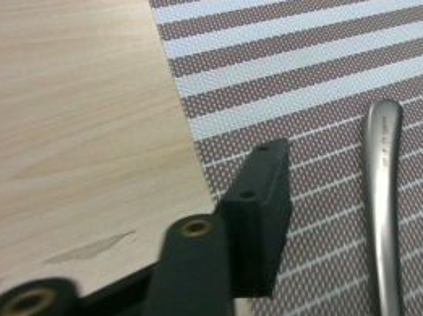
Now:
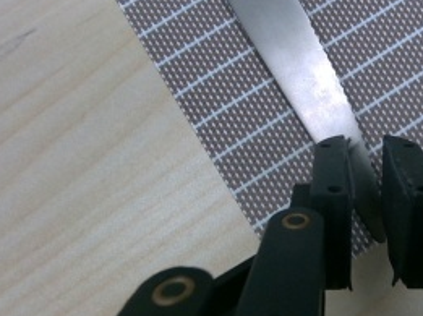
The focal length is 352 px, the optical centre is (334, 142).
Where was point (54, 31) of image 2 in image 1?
[152, 237]
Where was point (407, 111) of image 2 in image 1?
out of view
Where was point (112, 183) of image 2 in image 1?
out of view
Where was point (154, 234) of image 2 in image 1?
out of view
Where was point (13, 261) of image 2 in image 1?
out of view
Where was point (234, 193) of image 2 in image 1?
out of view
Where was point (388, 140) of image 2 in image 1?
on the gripper
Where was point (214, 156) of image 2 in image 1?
out of view
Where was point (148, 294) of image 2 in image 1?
on the gripper
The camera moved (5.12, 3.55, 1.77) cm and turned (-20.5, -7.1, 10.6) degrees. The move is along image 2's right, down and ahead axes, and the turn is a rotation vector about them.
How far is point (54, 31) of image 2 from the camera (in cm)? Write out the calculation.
Match in image 1: (152, 237)
Lens distortion: small
Without the rotation = (152, 237) rotated by (20.5, 7.1, -10.6) degrees = (218, 133)
Shift in x = 218 − 54 = 164 px
Pixels from centre = 218 − 334 = -116 px
Depth = (focal length × move right − pixels from centre × move ahead) / shift = (352 × 5.12 − (-116) × 1.77) / 164 = (1802.24 − (-205.32)) / 164 = 2007.56 / 164 = 12.2 cm
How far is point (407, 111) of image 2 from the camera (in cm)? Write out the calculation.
Match in image 1: out of view, so can't triangulate
Depth by eye ≈ 11.6 cm
